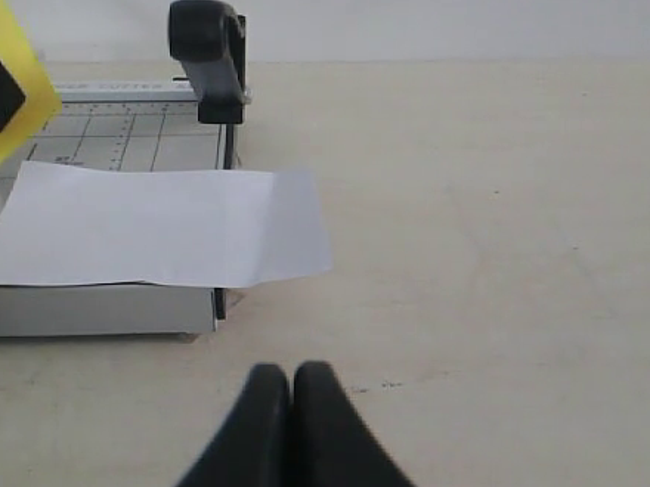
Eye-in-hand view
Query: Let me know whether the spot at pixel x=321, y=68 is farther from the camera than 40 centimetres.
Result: Yes
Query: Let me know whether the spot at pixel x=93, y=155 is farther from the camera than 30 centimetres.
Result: Yes
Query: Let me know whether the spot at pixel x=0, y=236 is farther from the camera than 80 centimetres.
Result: No
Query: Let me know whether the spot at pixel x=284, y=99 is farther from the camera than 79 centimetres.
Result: No
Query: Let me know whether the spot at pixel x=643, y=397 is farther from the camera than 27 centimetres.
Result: Yes
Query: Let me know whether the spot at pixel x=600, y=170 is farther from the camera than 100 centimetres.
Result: No
